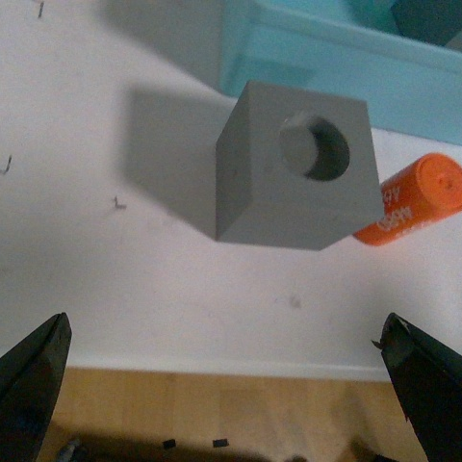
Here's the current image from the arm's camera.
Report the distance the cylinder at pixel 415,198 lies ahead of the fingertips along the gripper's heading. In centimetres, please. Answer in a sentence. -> Measured along the approach axis, the fingertips are short of the cylinder at pixel 415,198 by 16.3 cm.
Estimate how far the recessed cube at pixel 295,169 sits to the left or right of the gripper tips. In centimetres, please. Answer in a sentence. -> Seen from the wrist camera, the recessed cube at pixel 295,169 is offset from the fingertips by 6.5 cm right.
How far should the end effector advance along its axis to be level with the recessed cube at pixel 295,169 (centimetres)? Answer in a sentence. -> In the gripper's forward direction, the gap from the tips to the recessed cube at pixel 295,169 measures 16.6 cm.
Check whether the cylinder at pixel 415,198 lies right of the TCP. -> Yes.
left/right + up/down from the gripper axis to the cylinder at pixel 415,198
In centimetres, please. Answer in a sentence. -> The in-plane displacement from the gripper axis to the cylinder at pixel 415,198 amounts to 15.1 cm right and 3.9 cm down.
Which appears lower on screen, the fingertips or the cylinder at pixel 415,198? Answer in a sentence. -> The fingertips are lower in the image.
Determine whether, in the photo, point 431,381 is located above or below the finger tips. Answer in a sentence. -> Point 431,381 appears below the finger tips in the photo.
